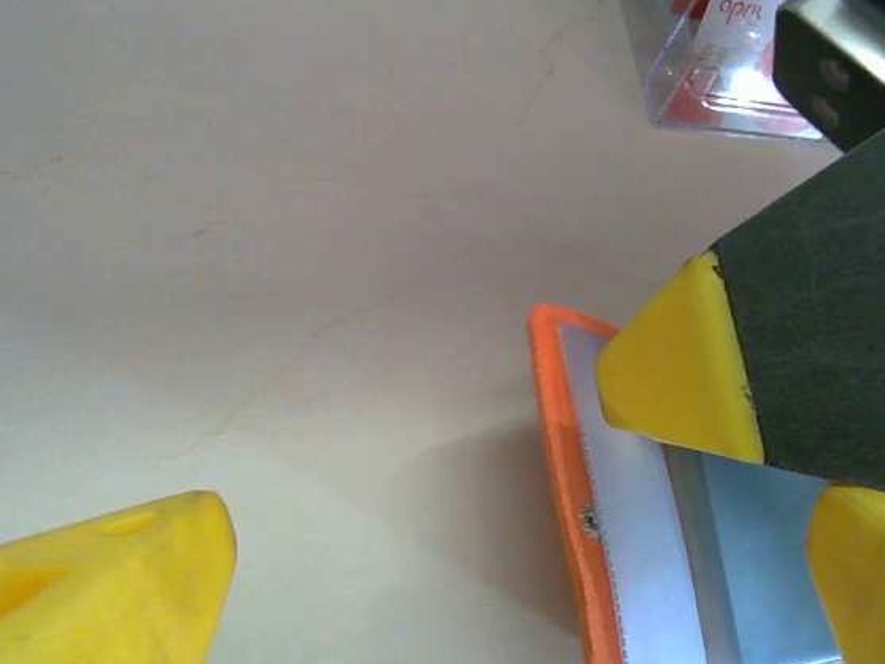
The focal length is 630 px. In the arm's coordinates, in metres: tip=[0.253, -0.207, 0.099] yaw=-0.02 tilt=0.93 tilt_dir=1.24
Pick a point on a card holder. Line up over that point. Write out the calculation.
Card holder: at (560, 434)
Where the gripper would land: (402, 544)
Offset right in the image ≈ 0.022 m
Offset up in the image ≈ 0.020 m
Image right, in the arm's axes = (cos(yaw), sin(yaw)) = (cos(-0.02), sin(-0.02)) = (1.000, -0.020)
Image up, in the arm's axes = (-sin(yaw), cos(yaw)) = (0.020, 1.000)
Move = offset right * image right + offset up * image up = 0.022 * (1.000, -0.020) + 0.020 * (0.020, 1.000) = (0.022, 0.020) m
Goal = tip + move = (0.253, -0.207) + (0.022, 0.020) = (0.275, -0.187) m
Distance to move = sqrt(0.022^2 + 0.020^2) = 0.030 m
Already lined up (within 0.02 m)? 0.030 >= 0.02, so no
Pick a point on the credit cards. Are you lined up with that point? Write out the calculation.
Credit cards: at (739, 5)
Where the gripper would land: (402, 544)
Offset right in the image ≈ 0.103 m
Offset up in the image ≈ 0.182 m
Image right, in the arm's axes = (cos(yaw), sin(yaw)) = (cos(-0.02), sin(-0.02)) = (1.000, -0.020)
Image up, in the arm's axes = (-sin(yaw), cos(yaw)) = (0.020, 1.000)
Move = offset right * image right + offset up * image up = 0.103 * (1.000, -0.020) + 0.182 * (0.020, 1.000) = (0.107, 0.180) m
Goal = tip + move = (0.253, -0.207) + (0.107, 0.180) = (0.360, -0.027) m
Distance to move = sqrt(0.107^2 + 0.180^2) = 0.209 m
Lined up (within 0.02 m)? 0.209 >= 0.02, so no
